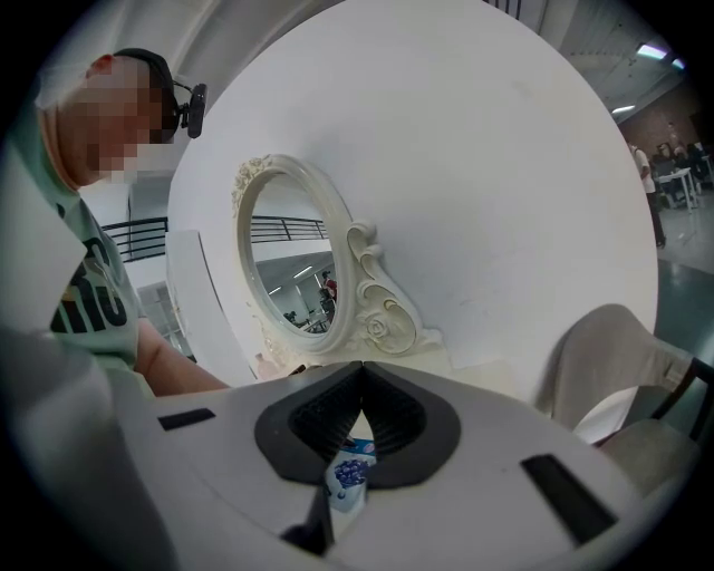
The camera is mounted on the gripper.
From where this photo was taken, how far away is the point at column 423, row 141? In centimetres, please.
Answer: About 27.2 centimetres
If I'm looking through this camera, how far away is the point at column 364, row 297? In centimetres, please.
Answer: About 38.0 centimetres
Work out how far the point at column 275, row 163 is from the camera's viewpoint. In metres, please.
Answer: About 0.403 metres
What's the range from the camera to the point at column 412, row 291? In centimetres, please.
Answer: About 37.1 centimetres
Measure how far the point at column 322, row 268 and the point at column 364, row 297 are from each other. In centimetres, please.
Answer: About 15.9 centimetres
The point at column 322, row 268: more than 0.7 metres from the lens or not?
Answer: No
